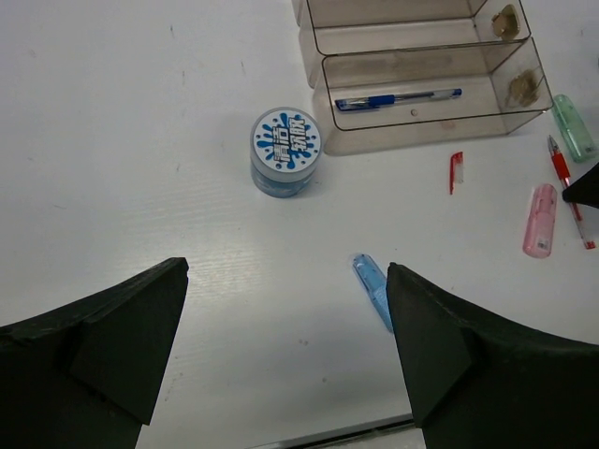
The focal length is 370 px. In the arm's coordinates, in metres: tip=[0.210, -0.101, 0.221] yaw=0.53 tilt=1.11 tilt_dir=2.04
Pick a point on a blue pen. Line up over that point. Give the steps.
Blue pen: pixel (365, 103)
Going straight down, the gripper lands at: (264, 294)
Error right in the picture: about 0.103 m
Error up in the picture: about 0.207 m
Picture right, in the arm's axes = (cos(yaw), sin(yaw)) = (cos(0.53), sin(0.53)) = (0.863, 0.506)
Picture up, in the arm's axes = (-sin(yaw), cos(yaw)) = (-0.506, 0.863)
Move = error right * picture right + error up * picture up = 0.103 * (0.863, 0.506) + 0.207 * (-0.506, 0.863) = (-0.016, 0.231) m
New position = tip + move = (0.210, -0.101) + (-0.016, 0.231) = (0.194, 0.130) m
Length of the move = sqrt((-0.016)^2 + 0.231^2) = 0.232 m
Already lined up (within 0.02 m)? 0.232 >= 0.02, so no
